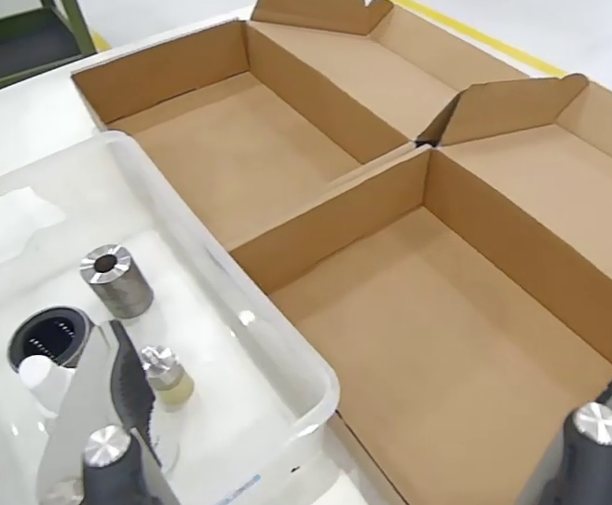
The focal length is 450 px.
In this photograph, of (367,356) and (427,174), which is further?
(427,174)

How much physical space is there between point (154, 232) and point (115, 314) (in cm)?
9.5

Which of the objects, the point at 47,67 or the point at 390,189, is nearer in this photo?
the point at 390,189

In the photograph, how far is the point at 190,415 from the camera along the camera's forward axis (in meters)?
0.332

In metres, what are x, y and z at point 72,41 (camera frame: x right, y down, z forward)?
(-0.539, -0.487, 1.126)

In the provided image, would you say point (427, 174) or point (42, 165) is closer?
point (42, 165)

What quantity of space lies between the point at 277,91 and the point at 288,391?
39.4cm

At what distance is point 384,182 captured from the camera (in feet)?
1.272

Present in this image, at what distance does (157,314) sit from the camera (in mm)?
392

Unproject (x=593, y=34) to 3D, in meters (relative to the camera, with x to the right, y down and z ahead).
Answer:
(1.287, -1.002, 1.874)

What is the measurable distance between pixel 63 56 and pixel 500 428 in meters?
1.180

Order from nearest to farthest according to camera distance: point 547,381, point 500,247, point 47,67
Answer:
point 547,381 < point 500,247 < point 47,67

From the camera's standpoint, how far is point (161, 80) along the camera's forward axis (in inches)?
22.50

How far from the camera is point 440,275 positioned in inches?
15.08

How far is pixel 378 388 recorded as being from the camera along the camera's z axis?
0.322 meters

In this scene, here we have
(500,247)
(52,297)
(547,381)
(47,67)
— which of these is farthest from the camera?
(47,67)

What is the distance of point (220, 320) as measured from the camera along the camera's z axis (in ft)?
1.252

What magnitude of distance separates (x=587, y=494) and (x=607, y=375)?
30.9cm

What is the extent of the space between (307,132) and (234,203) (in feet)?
0.432

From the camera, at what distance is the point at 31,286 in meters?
0.420

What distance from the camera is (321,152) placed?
50.4 centimetres

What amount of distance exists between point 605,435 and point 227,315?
1.079ft

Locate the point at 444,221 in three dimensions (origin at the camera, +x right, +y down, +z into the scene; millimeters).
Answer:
(131, -32, 421)
